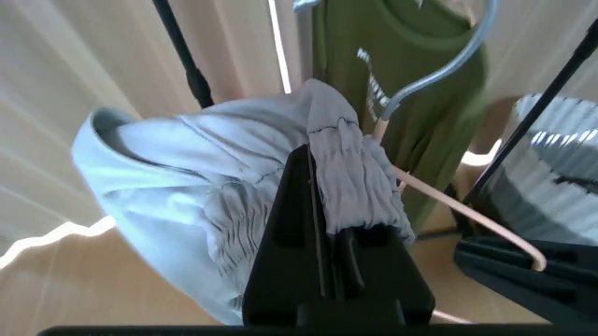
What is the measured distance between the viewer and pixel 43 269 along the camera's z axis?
1243 millimetres

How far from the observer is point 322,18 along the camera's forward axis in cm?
63.9

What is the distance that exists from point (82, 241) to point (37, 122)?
0.742m

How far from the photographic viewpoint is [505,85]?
825 mm

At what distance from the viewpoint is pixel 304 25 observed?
2.092ft

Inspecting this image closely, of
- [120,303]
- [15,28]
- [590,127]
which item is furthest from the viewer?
[120,303]

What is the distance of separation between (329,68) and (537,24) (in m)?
0.480

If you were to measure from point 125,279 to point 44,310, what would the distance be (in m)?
0.321

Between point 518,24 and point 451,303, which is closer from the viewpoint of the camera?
point 518,24

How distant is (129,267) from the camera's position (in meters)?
1.221

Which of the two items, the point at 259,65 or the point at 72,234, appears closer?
the point at 259,65

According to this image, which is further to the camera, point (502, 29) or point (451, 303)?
point (451, 303)

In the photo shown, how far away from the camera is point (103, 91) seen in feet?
2.386

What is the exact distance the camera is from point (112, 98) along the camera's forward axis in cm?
74.3

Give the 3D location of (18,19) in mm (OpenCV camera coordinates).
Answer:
(-531, -288, 576)

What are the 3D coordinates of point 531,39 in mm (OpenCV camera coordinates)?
(559, -309, 709)

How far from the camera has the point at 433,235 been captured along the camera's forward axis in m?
1.164

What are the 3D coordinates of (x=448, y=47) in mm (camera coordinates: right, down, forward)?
(134, -107, 263)

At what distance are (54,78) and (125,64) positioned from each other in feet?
0.508

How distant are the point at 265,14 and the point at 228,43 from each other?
11.9cm

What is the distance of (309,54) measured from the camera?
2.308 feet

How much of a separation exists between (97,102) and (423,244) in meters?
1.162

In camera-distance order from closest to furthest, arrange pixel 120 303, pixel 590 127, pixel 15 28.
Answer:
1. pixel 15 28
2. pixel 590 127
3. pixel 120 303
